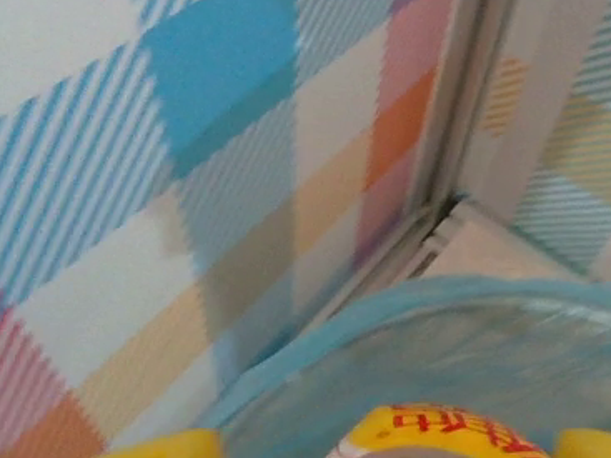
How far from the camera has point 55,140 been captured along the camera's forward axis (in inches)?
9.51

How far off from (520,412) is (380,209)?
33.1 cm

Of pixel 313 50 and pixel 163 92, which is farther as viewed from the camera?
pixel 313 50

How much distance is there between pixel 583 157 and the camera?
1.703ft

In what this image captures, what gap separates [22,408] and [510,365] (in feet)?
0.737

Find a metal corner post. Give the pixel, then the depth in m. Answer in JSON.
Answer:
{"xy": [485, 34], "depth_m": 0.476}

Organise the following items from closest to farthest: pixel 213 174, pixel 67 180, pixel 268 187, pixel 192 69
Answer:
pixel 67 180, pixel 192 69, pixel 213 174, pixel 268 187

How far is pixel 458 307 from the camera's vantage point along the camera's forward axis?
24.3 cm

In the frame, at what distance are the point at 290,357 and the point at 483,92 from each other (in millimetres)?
384

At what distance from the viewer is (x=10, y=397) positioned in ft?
1.014

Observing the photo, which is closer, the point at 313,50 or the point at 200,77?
the point at 200,77

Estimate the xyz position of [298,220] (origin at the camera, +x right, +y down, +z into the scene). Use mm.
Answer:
(-4, -6, 459)

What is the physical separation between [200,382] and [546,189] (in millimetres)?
337

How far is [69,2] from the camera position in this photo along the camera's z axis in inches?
8.35

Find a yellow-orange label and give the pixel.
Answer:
(435, 442)

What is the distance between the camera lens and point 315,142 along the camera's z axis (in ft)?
1.350

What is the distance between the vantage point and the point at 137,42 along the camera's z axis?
244 millimetres

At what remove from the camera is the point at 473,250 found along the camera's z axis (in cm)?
59.9

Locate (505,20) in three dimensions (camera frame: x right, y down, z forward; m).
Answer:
(0.150, -0.156, 0.473)
